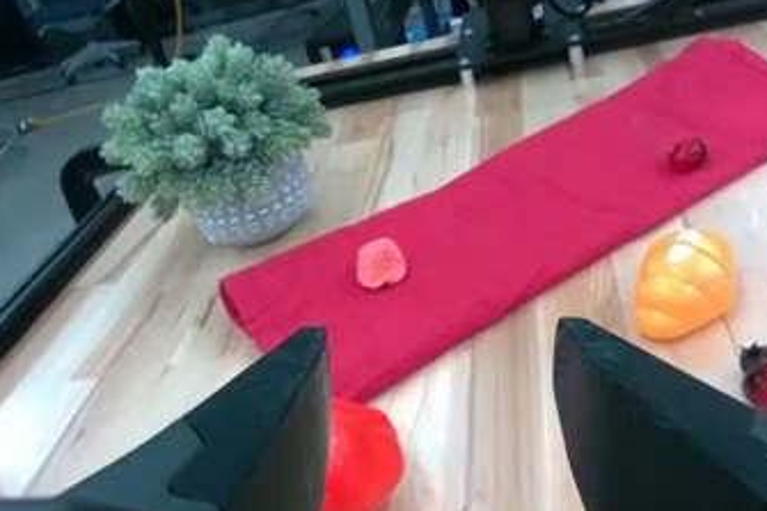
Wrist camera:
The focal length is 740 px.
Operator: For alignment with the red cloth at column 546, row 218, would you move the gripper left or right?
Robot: My answer: right.
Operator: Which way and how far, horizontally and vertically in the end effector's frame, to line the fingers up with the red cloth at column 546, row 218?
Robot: You'd move 9.9cm to the right and 10.0cm down.
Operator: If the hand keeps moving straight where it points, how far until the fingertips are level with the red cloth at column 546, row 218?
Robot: It's 34.3cm.
